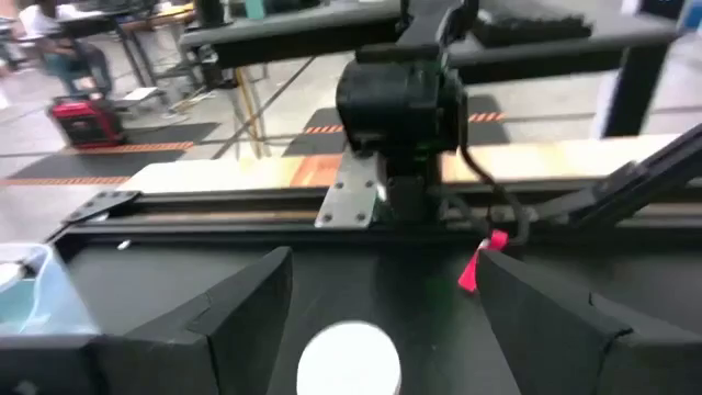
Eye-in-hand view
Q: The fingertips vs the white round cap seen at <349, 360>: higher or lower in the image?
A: Higher.
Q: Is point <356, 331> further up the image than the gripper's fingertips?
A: No.
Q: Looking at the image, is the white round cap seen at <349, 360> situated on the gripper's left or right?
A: Left.
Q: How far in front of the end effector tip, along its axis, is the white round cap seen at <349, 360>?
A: 25 millimeters.
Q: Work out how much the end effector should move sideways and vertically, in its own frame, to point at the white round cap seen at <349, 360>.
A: 12 millimeters left, 63 millimeters down.
